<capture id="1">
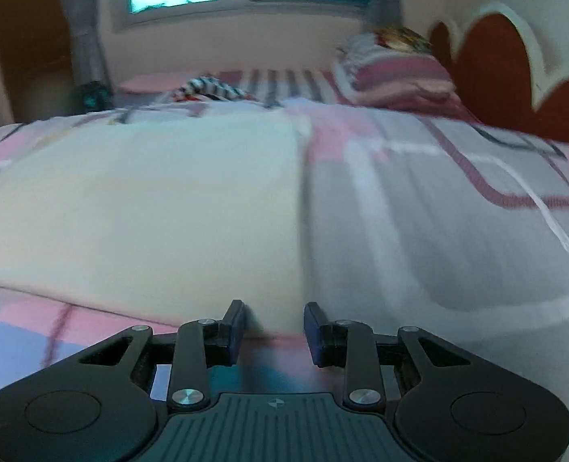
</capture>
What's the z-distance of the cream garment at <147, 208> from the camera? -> Approx. 22.4 centimetres.
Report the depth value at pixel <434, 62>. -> Approx. 105.3 centimetres.
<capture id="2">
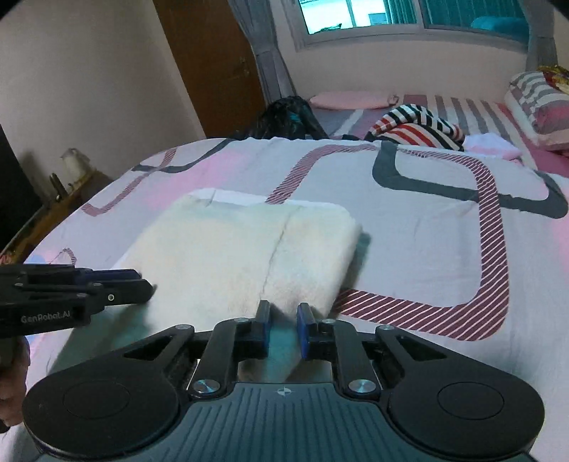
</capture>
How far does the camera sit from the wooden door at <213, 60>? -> Approx. 163.6 centimetres.
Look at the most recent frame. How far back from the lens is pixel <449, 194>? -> Approx. 21.5 centimetres.
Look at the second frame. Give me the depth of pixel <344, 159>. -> Approx. 30.9 centimetres.
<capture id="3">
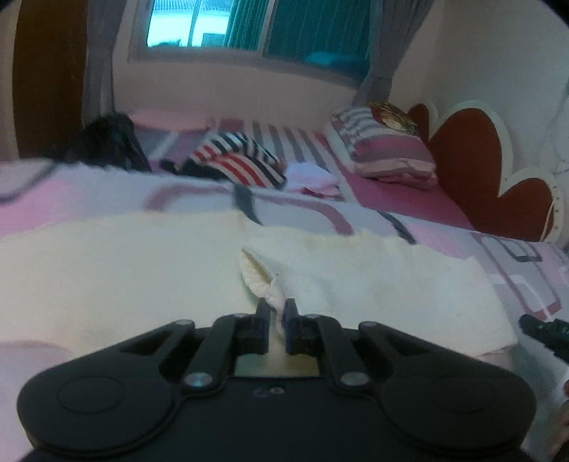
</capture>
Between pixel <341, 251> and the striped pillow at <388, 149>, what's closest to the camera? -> Pixel <341, 251>.
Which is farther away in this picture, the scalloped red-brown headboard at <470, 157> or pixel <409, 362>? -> The scalloped red-brown headboard at <470, 157>.
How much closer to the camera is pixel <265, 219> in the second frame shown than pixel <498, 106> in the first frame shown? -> 78.8 centimetres.
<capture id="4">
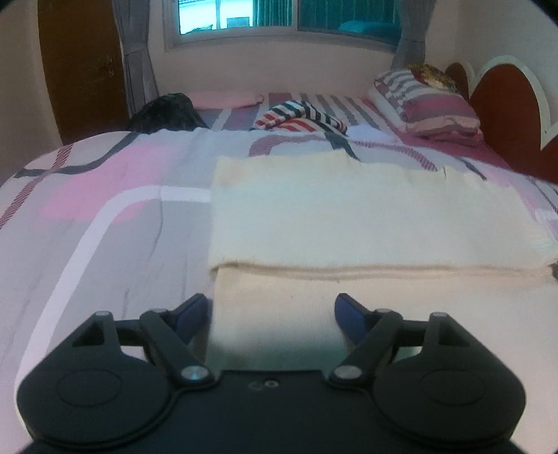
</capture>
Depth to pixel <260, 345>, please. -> Approx. 13.0 centimetres.
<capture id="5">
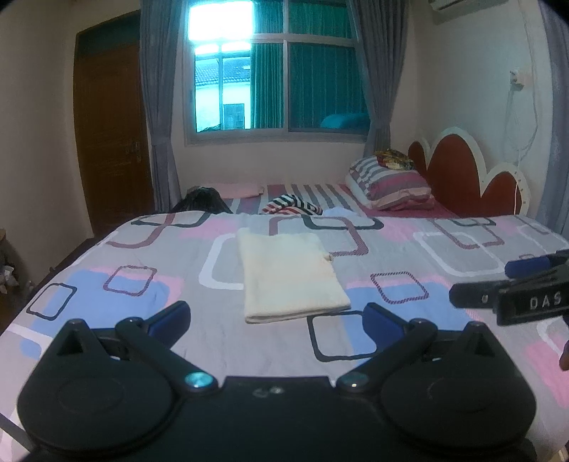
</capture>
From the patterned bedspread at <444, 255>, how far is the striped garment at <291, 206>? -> Approx. 79.7 centimetres.
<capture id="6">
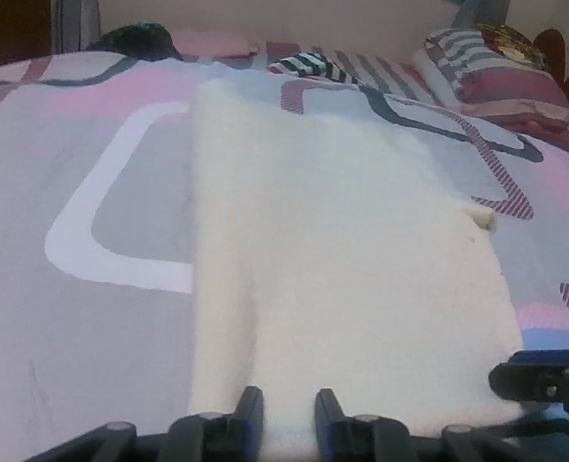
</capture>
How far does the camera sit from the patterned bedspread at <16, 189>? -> Approx. 24.8 centimetres.
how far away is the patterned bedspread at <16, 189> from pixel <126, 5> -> Approx. 176.5 centimetres.
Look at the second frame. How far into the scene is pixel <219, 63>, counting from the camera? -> Approx. 164.2 centimetres.
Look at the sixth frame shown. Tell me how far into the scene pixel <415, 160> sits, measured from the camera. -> Approx. 29.8 centimetres.
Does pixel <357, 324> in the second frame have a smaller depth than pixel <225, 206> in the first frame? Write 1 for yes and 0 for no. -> 1
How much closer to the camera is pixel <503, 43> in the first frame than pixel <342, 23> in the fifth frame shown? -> 84.6 centimetres.
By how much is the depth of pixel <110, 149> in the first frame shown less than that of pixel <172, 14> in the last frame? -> 136.2 centimetres.
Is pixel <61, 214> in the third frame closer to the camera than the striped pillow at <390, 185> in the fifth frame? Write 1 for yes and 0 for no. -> 1
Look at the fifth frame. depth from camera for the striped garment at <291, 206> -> Approx. 126.6 centimetres.
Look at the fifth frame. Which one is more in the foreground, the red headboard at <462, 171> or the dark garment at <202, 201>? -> The dark garment.
